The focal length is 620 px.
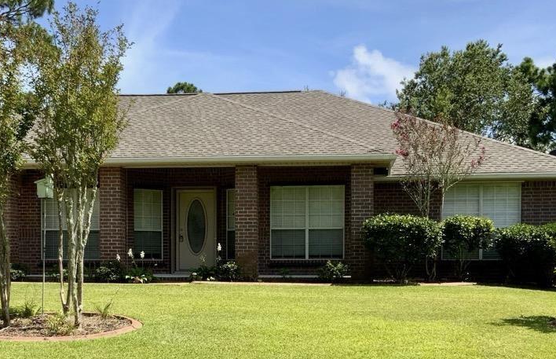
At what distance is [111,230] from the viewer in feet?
51.9

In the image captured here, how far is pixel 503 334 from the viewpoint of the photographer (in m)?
8.63

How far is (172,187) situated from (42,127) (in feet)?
29.1

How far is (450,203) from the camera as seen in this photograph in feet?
57.0

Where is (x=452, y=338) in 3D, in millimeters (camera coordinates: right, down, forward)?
(2297, 2113, 8213)

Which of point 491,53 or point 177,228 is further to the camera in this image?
point 491,53

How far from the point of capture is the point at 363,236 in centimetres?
1547

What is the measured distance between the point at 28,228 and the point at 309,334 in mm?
11005

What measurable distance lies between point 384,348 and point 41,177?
1196cm

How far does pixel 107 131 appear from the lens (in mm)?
8966

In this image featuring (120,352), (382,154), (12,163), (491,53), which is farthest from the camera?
(491,53)

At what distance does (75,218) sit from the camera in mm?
9213

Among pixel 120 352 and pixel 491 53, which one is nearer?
pixel 120 352

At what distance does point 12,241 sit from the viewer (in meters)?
16.2

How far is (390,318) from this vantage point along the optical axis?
9.82 m

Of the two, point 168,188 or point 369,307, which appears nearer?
point 369,307

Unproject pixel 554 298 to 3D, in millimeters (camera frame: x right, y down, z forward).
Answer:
(5638, 2468, 12970)

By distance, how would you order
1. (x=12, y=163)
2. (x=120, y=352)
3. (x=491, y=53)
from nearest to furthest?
(x=120, y=352) → (x=12, y=163) → (x=491, y=53)

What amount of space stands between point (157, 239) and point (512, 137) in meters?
27.9

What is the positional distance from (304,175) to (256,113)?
3.40 meters

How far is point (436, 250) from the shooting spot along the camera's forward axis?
15.1 meters

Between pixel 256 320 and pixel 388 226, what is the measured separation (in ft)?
20.5

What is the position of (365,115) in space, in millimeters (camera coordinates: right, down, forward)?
(2841, -2060, 20750)
